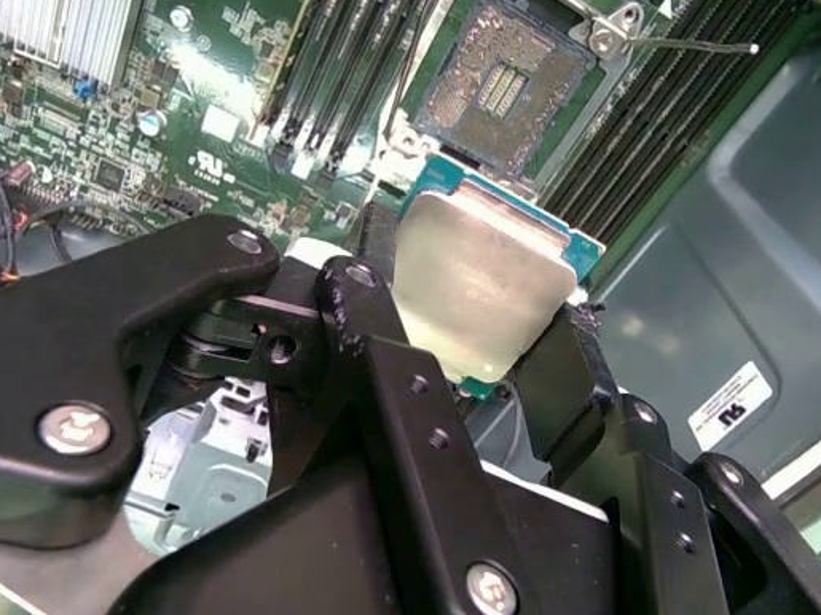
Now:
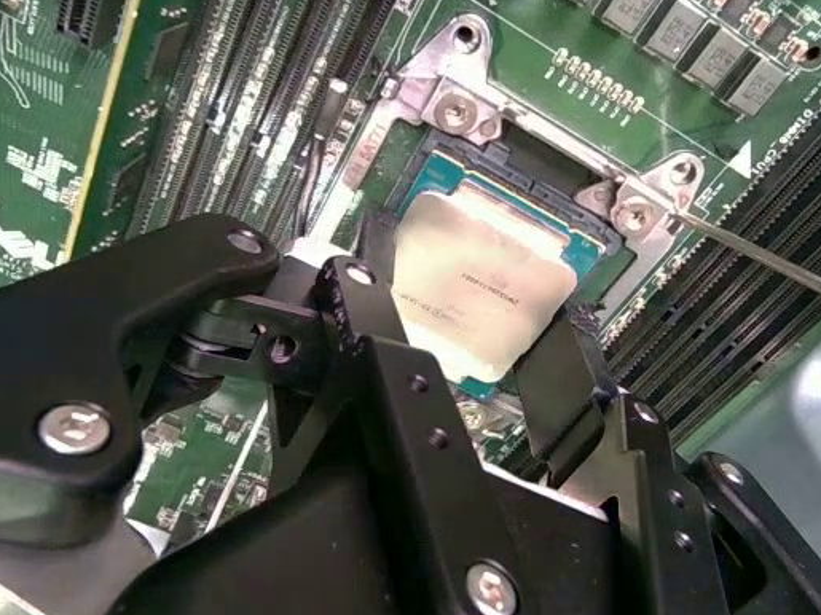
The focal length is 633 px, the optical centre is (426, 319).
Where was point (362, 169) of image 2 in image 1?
[442, 16]
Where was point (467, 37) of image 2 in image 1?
out of view
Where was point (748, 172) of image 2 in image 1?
[670, 15]
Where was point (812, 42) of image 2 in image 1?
out of view
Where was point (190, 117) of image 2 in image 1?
out of view
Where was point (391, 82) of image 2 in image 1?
out of view
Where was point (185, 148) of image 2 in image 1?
[336, 5]
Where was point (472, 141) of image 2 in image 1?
out of view
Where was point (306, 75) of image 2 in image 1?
out of view
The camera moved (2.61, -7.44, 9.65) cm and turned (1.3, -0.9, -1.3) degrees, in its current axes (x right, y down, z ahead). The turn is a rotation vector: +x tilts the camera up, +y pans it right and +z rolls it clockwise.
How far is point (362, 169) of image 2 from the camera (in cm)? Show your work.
Same point in image 1: (442, 16)
Lens distortion: small
With the camera's turn undone = (442, 16) rotated by (-1.3, 0.9, 1.3) degrees = (458, 34)
Disparity in y = 34 − 169 = -135 px
Pixels from centre = 34 − 319 = -285 px
Depth = (focal length × move down − pixels from centre × move ahead) / disparity = (633 × (-7.44) − (-285) × 9.65) / (-135) = (-4709.52 − (-2750.25)) / (-135) = -1959.27 / (-135) = 14.5 cm
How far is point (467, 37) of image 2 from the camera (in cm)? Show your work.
Same point in image 1: out of view, so can't triangulate
Estimated depth ≈ 12.7 cm
